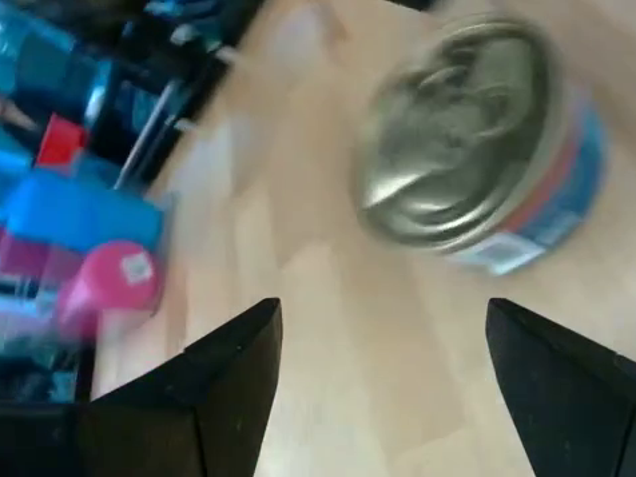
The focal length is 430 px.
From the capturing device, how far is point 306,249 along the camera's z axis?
314mm

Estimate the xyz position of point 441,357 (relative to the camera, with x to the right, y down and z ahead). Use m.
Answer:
(0.058, 0.056, 0.200)

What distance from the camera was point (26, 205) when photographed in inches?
17.66

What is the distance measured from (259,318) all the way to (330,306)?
186 mm

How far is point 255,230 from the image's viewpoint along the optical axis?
1.246 feet

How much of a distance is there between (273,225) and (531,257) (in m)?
0.226

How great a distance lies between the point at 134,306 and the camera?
444 mm

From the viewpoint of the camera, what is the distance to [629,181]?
0.159 m

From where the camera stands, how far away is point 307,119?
1.191 ft

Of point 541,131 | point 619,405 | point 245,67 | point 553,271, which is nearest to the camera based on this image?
point 619,405

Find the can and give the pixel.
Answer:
(476,131)

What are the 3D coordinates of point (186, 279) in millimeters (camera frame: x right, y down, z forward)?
(-137, 43, 459)

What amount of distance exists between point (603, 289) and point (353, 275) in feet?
0.457

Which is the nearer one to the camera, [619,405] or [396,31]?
[619,405]

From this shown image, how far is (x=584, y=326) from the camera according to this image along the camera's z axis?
0.156 metres

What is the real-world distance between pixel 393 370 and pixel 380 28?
0.241 meters

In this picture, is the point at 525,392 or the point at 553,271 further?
the point at 553,271

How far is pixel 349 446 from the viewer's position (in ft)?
0.745
